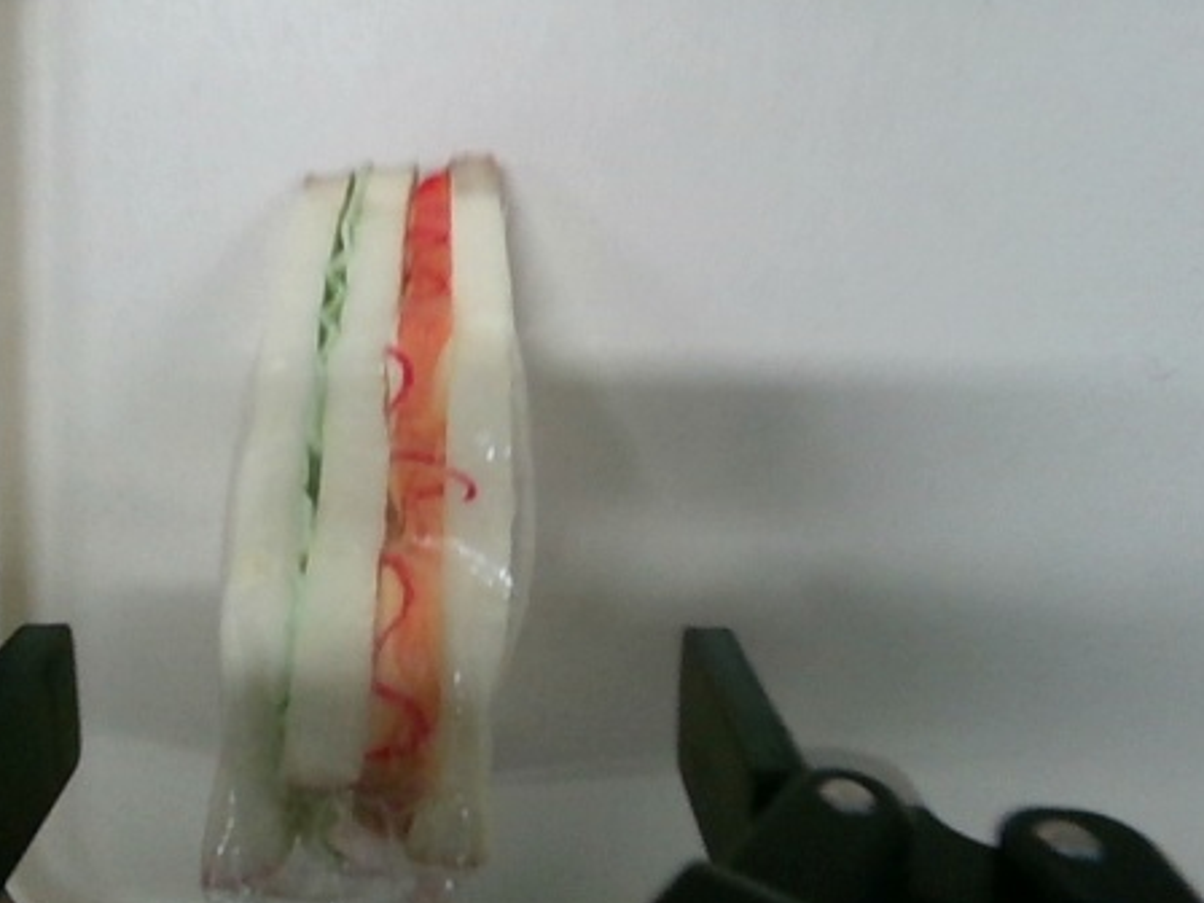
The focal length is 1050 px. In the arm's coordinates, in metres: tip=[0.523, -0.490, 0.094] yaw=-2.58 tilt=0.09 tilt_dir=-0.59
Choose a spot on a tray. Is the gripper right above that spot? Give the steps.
Tray: at (915, 200)
Where the gripper would land: (388, 637)
Offset right in the picture ~ 0.115 m
Offset up in the picture ~ 0.070 m
Picture right, in the arm's axes = (cos(yaw), sin(yaw)) = (cos(-2.58), sin(-2.58)) = (-0.846, -0.533)
Picture up, in the arm's axes = (-sin(yaw), cos(yaw)) = (0.533, -0.846)
Move = offset right * picture right + offset up * picture up = 0.115 * (-0.846, -0.533) + 0.070 * (0.533, -0.846) = (-0.060, -0.121) m
New position = tip + move = (0.523, -0.490) + (-0.060, -0.121) = (0.463, -0.611) m
Distance to move = sqrt((-0.060)**2 + (-0.121)**2) = 0.135 m
Lined up (within 0.02 m)? 0.135 >= 0.02, so no
